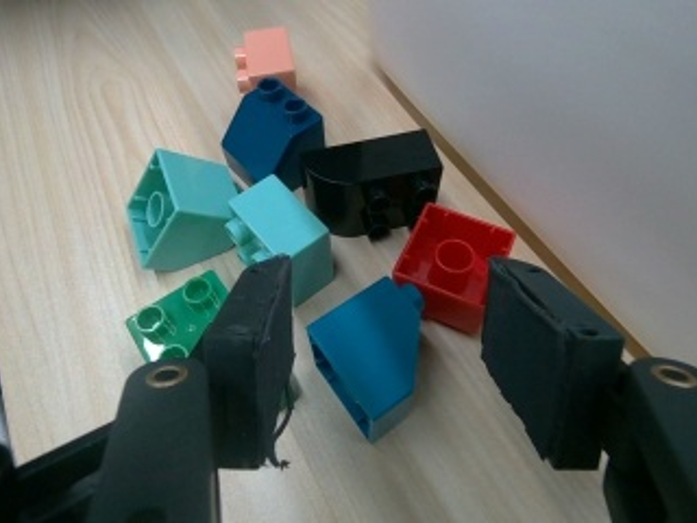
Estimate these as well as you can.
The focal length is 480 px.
1. Along the viewing direction, how far away is the spot at (303, 118), in cm? Answer in a sentence.
The camera sees the spot at (303, 118) at a depth of 17.7 cm.
2. Check: the spot at (454, 155) nearer than 50 cm to camera?
Yes
3. Which of these two is further from the camera: the spot at (345, 212), the spot at (665, 203)? Answer in a sentence.
Of the spot at (345, 212) and the spot at (665, 203), the more distant from the viewpoint is the spot at (345, 212).
